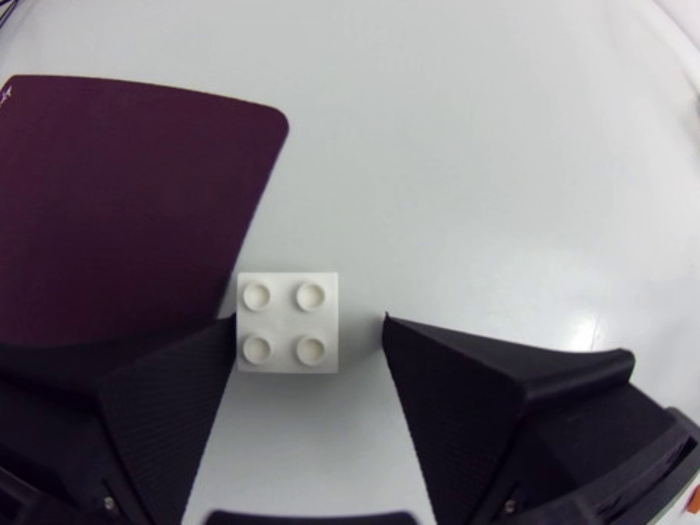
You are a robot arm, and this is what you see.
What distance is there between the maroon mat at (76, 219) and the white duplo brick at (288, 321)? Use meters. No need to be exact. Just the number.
0.11
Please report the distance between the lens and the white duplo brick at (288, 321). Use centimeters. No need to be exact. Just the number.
10
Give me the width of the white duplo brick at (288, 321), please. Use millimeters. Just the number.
32
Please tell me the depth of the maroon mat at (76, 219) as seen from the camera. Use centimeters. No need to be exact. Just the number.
13
